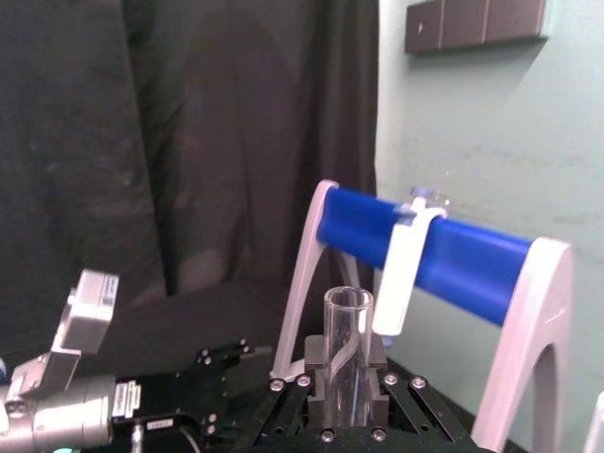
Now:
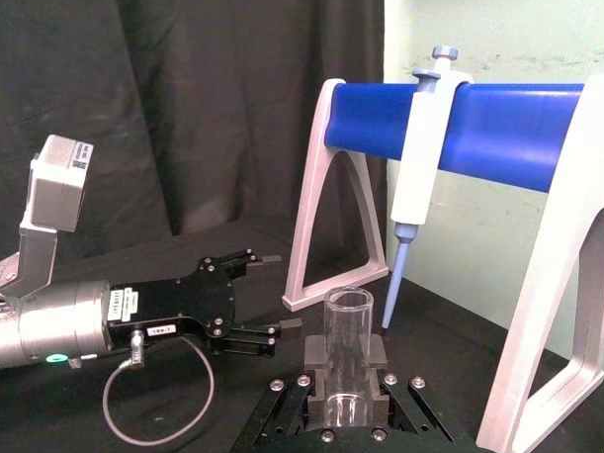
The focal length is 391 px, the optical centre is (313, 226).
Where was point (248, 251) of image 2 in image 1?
[242, 342]
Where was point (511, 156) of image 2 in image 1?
[474, 290]
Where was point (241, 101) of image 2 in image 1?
[242, 172]
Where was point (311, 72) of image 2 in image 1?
[309, 147]
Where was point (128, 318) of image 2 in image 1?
[130, 415]
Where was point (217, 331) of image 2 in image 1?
[211, 429]
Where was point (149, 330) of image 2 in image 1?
[149, 425]
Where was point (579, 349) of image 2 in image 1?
[538, 450]
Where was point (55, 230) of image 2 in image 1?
[80, 352]
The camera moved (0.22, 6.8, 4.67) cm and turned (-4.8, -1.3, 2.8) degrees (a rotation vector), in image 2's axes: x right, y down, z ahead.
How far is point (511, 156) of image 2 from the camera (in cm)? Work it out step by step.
Same point in image 1: (474, 290)
Lens distortion: small
Without the rotation = (474, 290) rotated by (4.8, 1.3, -2.8) degrees = (485, 249)
Parallax in y = 249 - 156 = 93 px
Pixels from centre = 249 - 226 = 23 px
Depth = (focal length · move down - pixels from centre · move ahead) / parallax = (391 · 6.8 - 23 · 4.67) / 93 = (2658.8 - 107.41) / 93 = 2551.39 / 93 = 27.4 cm
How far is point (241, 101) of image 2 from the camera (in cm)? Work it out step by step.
Same point in image 1: (242, 172)
Lens distortion: small
Without the rotation = (242, 172) rotated by (4.8, 1.3, -2.8) degrees = (247, 142)
Parallax in y = 142 - 101 = 41 px
Pixels from centre = 142 - 226 = -84 px
Depth = (focal length · move down - pixels from centre · move ahead) / parallax = (391 · 6.8 - (-84) · 4.67) / 41 = (2658.8 - (-392.28)) / 41 = 3051.08 / 41 = 74.4 cm
